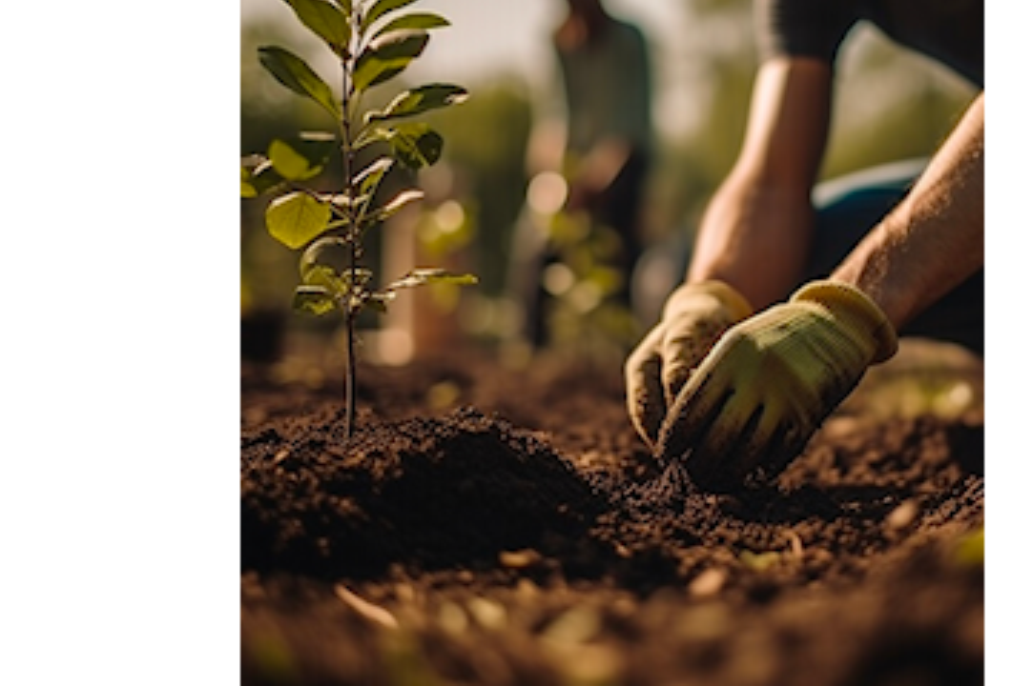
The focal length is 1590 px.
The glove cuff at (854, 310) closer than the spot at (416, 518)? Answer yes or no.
No

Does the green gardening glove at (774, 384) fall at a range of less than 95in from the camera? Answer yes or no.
Yes

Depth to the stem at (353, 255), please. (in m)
Around 1.110m.

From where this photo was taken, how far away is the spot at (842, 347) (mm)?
About 1174mm.

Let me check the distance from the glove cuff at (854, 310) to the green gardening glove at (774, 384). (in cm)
My estimate is 10.8cm.

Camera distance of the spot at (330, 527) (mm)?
Depth: 1000mm.

